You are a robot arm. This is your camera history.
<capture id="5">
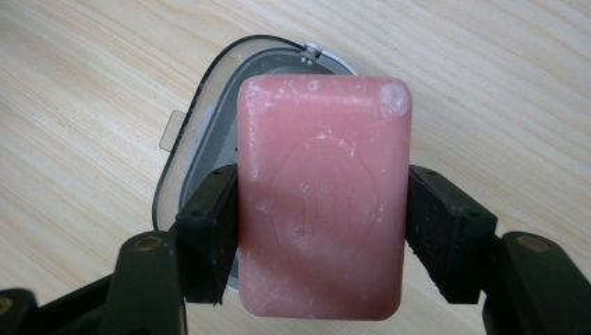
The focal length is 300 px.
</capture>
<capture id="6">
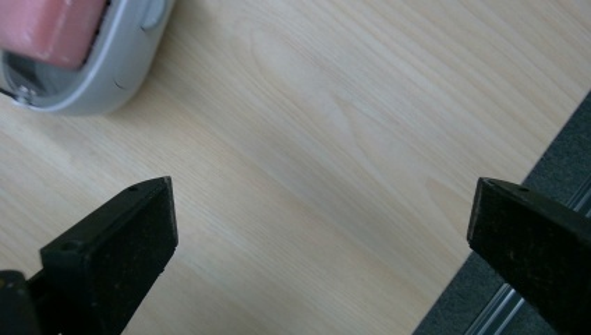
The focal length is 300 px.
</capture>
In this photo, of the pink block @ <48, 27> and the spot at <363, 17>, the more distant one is the spot at <363, 17>.
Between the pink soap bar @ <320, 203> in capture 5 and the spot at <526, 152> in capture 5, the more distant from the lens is the spot at <526, 152> in capture 5.
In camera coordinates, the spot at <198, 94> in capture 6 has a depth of 199 mm.
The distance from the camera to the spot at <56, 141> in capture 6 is 194 mm.
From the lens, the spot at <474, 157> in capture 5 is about 185 mm away.
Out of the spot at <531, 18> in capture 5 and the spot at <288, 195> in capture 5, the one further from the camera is the spot at <531, 18> in capture 5.
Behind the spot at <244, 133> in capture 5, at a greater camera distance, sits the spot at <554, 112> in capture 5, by 91 mm.
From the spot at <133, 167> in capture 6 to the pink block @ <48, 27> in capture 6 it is 88 mm.
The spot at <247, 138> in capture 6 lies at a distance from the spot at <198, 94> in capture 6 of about 43 mm.
